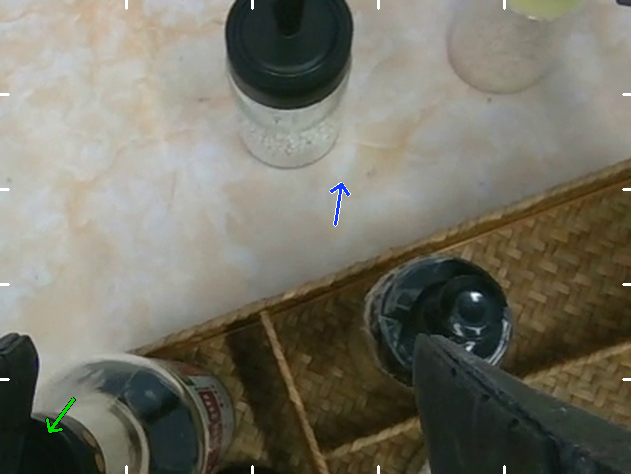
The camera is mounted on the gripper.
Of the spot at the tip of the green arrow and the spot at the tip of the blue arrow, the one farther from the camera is the spot at the tip of the blue arrow.
